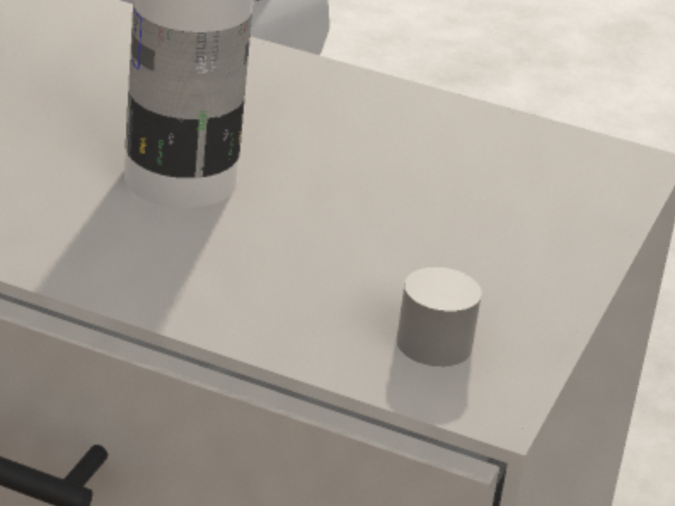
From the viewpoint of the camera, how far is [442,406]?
0.78 m

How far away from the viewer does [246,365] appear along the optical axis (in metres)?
0.79

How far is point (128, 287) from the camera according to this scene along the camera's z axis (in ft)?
2.69

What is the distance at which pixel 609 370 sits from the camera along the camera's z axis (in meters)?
0.91

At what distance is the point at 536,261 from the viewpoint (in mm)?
867

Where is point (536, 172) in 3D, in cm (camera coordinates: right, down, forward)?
(9.0, -3.7, 93.0)

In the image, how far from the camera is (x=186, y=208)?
874 millimetres

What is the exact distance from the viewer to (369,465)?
0.77 m

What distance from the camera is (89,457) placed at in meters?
0.81

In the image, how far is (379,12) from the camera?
1.82 meters
